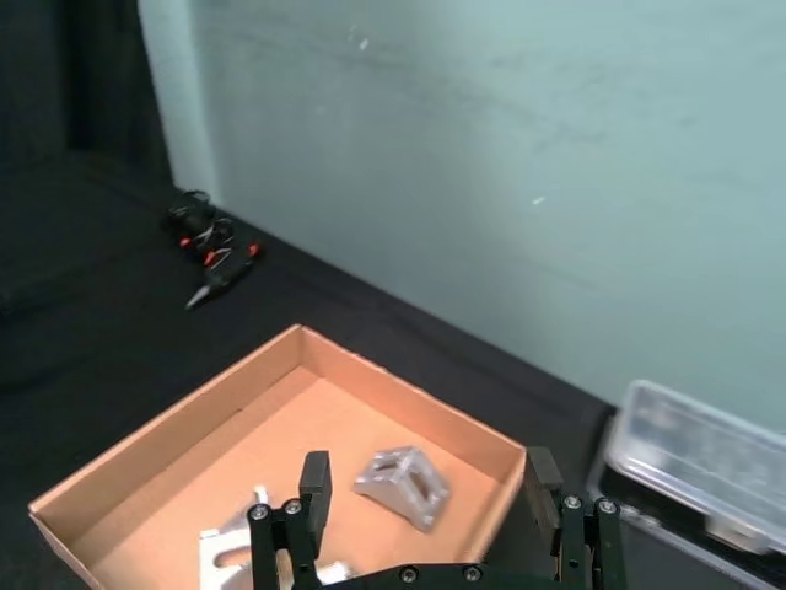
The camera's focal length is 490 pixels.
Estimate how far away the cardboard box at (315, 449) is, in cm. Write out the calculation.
Real size ≈ 25.0 cm
Edge pixels: (77, 472), (497, 433)
Size in the image = √((497 - 77)² + (472 - 433)²) = 422 px
Distance = focal length × real size / size in the image = 490 × 25.0 / 422 = 29.0 cm
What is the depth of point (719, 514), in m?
0.283
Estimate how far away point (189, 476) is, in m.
0.310
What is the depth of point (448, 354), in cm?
43.6
